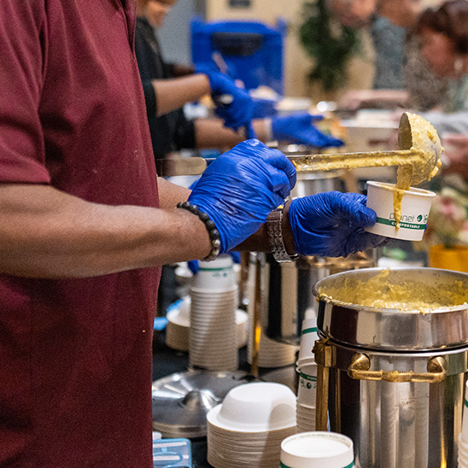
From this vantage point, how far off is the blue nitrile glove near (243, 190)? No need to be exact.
About 1.4m.
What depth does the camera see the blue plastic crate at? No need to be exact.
Its depth is about 4.9m.
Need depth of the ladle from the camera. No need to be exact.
Somewhere near 1.6m.
